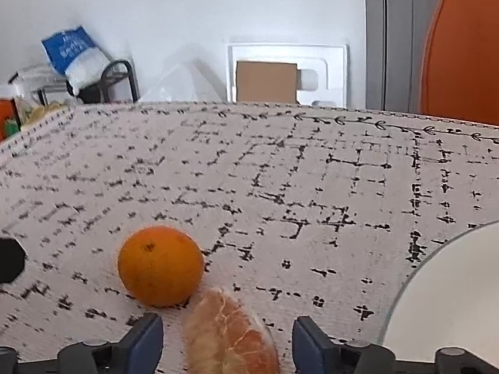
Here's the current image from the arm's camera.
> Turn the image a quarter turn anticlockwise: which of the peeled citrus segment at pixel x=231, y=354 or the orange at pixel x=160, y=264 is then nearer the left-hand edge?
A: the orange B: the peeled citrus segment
A: the orange
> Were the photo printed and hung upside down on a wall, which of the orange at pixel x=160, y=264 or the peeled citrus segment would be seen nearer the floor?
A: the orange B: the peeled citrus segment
A: the orange
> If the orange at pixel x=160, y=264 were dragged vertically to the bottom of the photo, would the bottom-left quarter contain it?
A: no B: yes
B: yes
